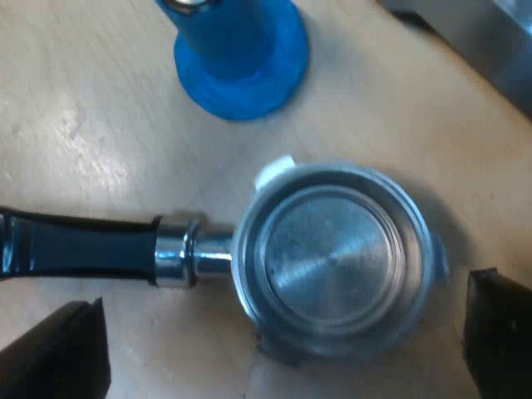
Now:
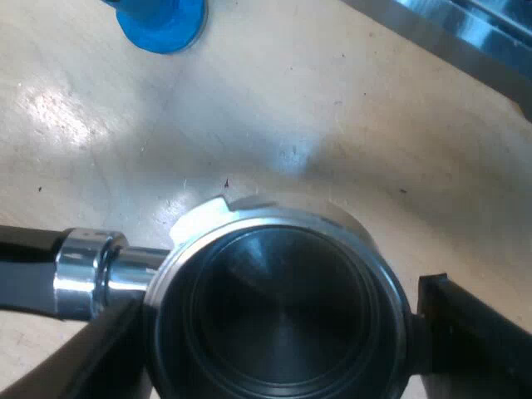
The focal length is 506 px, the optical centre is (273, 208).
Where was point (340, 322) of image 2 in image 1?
moved
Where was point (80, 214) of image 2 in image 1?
[25, 307]
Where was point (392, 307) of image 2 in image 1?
on the gripper
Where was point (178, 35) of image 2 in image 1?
[257, 99]
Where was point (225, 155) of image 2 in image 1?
hidden
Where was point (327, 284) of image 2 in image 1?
moved
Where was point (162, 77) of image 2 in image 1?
[212, 150]
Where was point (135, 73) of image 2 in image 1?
[176, 133]
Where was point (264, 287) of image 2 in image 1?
moved
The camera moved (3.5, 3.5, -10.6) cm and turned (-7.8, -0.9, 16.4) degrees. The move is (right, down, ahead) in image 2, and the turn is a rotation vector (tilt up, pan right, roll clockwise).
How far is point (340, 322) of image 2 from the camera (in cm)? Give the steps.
Same point in image 1: it moved, so can't triangulate
Depth ≈ 12.5 cm
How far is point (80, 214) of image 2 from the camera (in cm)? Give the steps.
Same point in image 1: (25, 307)
Lens distortion: small
With the camera's turn undone = (25, 307) rotated by (7.8, 0.9, -16.4) degrees = (68, 300)
Shift in y = 300 − 214 = 86 px
Pixels from centre = 300 − 208 = 92 px
Depth = (focal length × move down − pixels from centre × move ahead) ÷ shift = (506 × 3.5 − 92 × (-10.6)) ÷ 86 = (1771 − (-975.2)) ÷ 86 = 2746.2 ÷ 86 = 31.9 cm
